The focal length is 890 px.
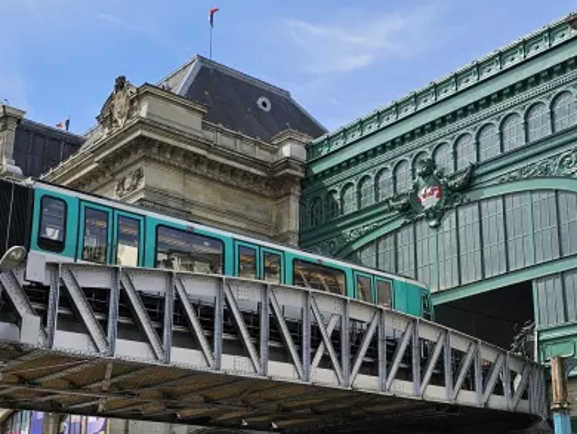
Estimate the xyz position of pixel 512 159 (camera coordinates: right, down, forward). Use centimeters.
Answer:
(908, -232, 3571)

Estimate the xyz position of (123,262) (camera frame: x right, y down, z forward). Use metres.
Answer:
(-4.38, 1.24, 23.89)

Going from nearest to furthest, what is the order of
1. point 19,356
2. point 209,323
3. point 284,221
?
1. point 19,356
2. point 209,323
3. point 284,221

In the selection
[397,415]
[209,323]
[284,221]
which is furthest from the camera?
[284,221]

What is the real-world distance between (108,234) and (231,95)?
31610mm

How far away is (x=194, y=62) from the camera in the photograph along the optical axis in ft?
175

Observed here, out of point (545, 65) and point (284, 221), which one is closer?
point (545, 65)

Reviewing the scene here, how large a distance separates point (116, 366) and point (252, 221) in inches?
942

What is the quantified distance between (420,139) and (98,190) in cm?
1742

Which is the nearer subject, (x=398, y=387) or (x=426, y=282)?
(x=398, y=387)

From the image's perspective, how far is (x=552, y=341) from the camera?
106 ft

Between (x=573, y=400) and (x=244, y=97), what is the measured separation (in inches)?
1210

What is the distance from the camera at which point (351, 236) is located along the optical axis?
140 ft

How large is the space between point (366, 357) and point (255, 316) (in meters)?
4.74

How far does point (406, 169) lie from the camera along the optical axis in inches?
1603

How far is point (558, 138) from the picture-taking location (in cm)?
3415

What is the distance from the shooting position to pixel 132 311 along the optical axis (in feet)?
74.0

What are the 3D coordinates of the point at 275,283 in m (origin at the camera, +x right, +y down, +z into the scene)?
(-0.33, 1.81, 24.01)

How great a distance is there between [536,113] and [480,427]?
1349 cm

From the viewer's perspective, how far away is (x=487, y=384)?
29.9 meters

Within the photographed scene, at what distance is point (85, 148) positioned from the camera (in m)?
48.3

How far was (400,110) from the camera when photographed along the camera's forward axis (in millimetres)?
41664

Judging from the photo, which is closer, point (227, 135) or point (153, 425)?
point (153, 425)
